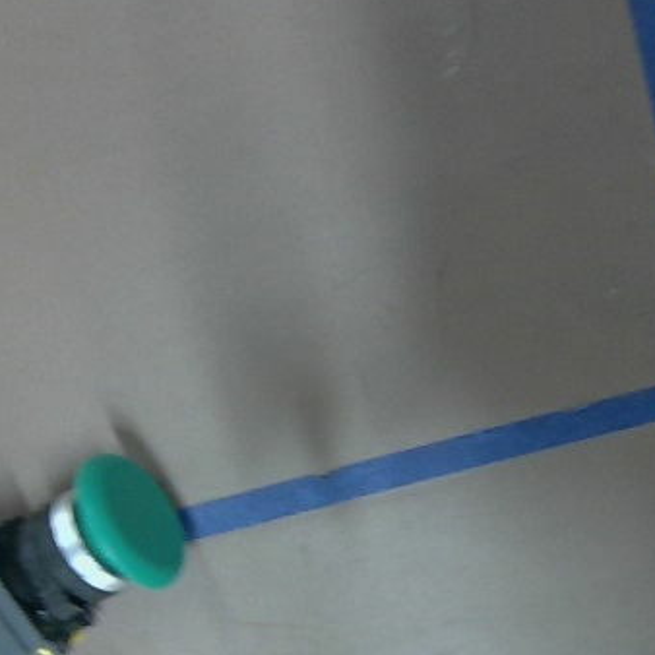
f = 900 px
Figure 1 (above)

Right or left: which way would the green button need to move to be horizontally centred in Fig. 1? Right
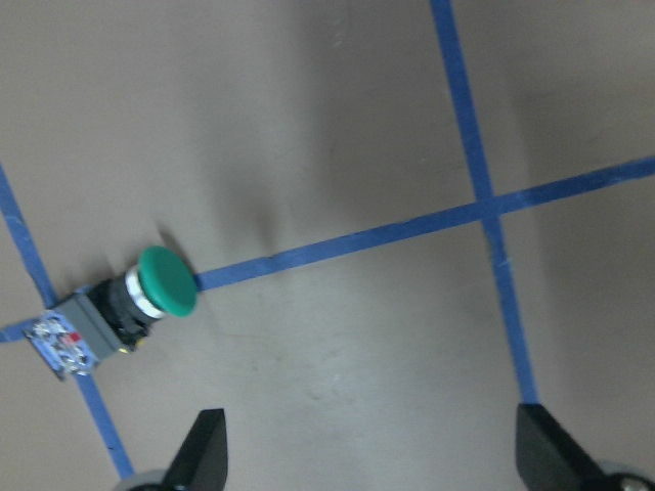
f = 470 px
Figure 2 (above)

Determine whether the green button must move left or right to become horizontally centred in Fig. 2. Right
